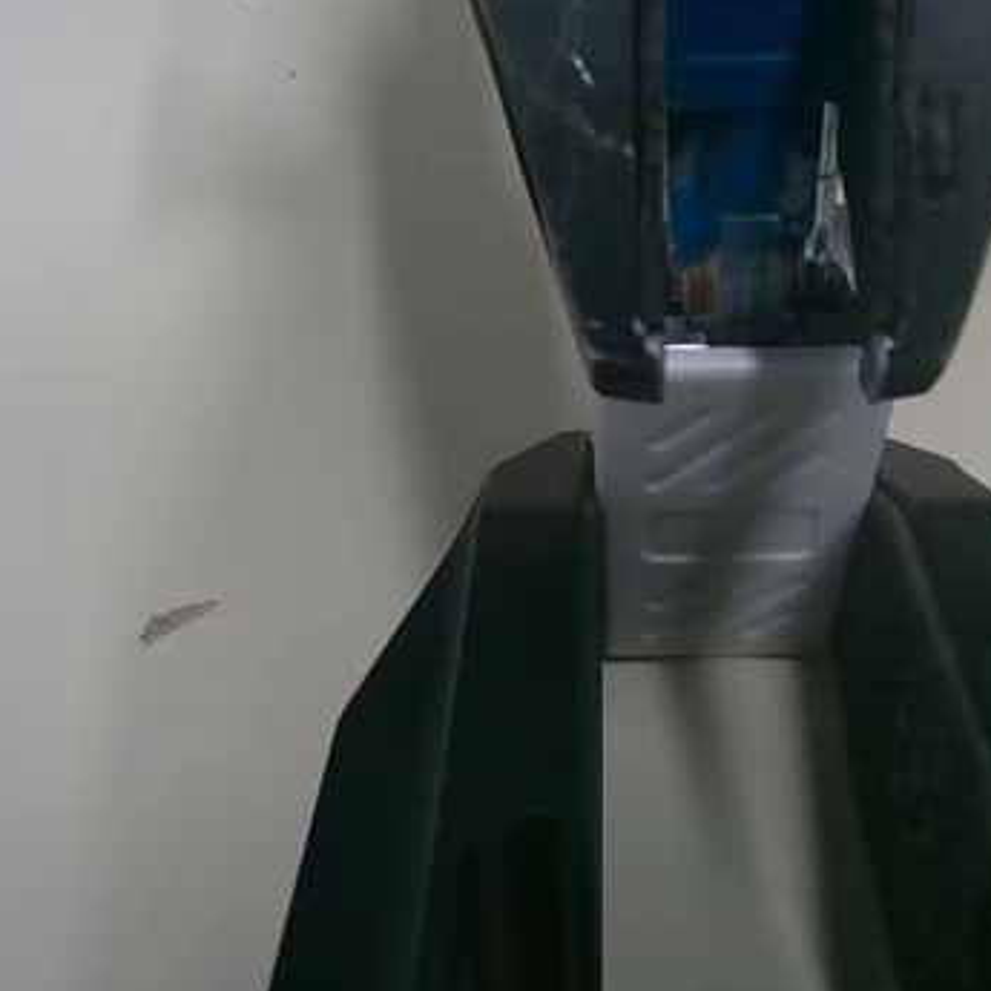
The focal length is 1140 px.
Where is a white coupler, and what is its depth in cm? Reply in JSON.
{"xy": [733, 509], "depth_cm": 7.9}
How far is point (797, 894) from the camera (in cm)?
8.3
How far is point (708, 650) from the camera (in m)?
0.094
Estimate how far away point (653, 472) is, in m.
0.077
